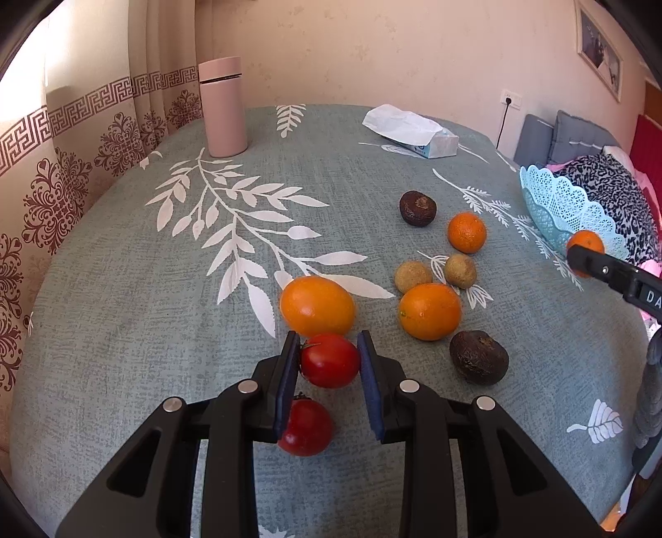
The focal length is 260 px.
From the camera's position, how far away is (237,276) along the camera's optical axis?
0.184 meters

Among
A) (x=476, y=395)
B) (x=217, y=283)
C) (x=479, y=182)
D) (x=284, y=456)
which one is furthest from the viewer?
(x=479, y=182)

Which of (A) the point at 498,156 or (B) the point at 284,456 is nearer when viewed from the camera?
(B) the point at 284,456

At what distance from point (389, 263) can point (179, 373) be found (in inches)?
6.78

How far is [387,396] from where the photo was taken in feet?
0.237

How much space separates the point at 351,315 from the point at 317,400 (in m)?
0.051

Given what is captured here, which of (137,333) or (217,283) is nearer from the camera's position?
(137,333)

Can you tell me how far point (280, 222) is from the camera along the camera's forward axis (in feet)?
0.756

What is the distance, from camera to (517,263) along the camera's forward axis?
0.705 ft

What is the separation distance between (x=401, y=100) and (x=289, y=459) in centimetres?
129.2

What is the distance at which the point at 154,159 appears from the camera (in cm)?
32.6

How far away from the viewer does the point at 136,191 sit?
0.253 meters

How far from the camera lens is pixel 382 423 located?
0.065 meters

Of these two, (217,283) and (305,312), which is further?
(217,283)

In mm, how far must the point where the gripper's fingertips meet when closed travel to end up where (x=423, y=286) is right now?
70

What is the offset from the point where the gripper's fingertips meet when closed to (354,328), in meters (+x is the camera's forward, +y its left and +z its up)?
(0.031, -0.017, -0.001)

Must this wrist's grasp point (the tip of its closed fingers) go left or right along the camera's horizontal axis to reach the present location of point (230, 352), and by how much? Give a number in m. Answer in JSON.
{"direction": "left", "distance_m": 0.059}

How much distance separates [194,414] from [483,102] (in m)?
1.580

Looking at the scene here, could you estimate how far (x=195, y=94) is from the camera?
529mm

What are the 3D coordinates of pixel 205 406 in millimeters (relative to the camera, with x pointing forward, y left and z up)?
(69, 41, -44)

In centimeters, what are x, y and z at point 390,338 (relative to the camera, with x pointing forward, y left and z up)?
(15.7, -4.0, -4.2)

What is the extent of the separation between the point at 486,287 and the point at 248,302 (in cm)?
19.4

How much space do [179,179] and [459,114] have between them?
1343 millimetres

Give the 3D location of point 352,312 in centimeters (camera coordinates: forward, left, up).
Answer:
(14.3, -1.4, -2.2)

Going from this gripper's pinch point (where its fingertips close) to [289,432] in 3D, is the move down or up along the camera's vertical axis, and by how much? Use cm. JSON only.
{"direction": "down", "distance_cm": 3.4}

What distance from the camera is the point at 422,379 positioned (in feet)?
0.437

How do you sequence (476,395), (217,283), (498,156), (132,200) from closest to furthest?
(476,395)
(217,283)
(132,200)
(498,156)
